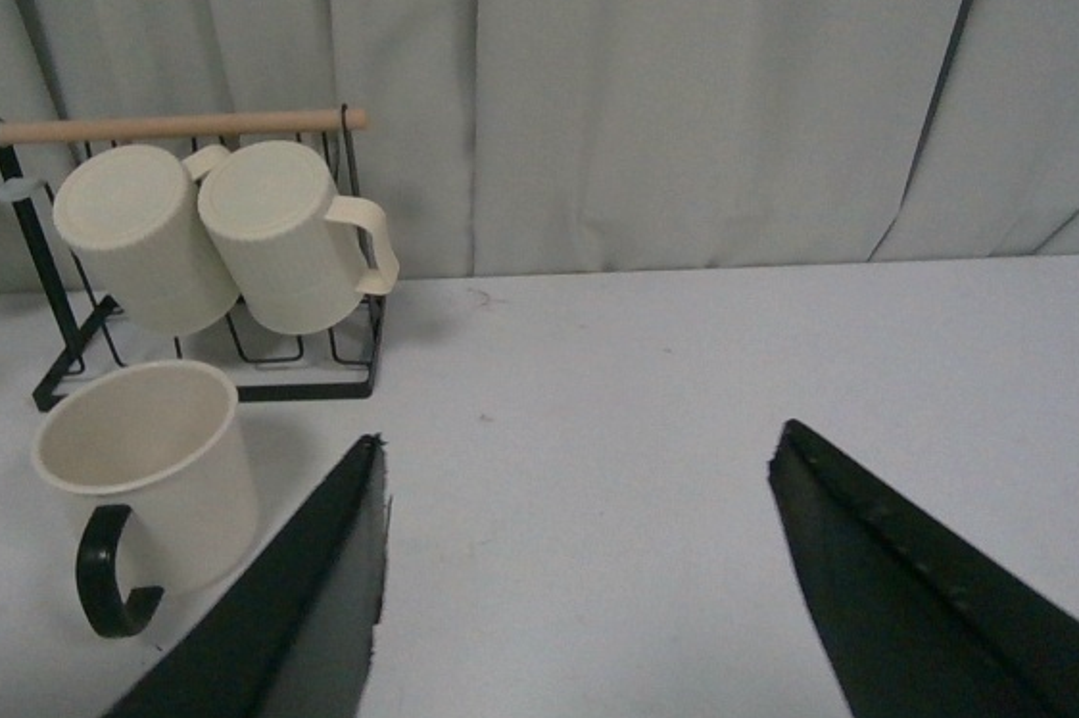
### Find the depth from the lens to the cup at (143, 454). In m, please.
0.417m

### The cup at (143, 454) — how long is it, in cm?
11.6cm

